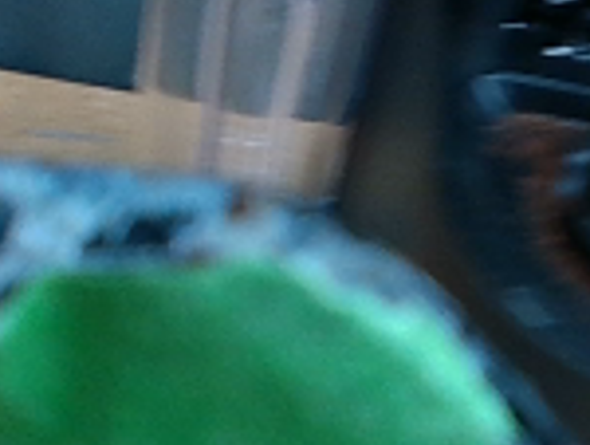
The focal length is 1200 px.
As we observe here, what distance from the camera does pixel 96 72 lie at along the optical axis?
681mm

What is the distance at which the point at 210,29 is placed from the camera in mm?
348

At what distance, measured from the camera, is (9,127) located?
63.7cm

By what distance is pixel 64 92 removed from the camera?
66.3 centimetres
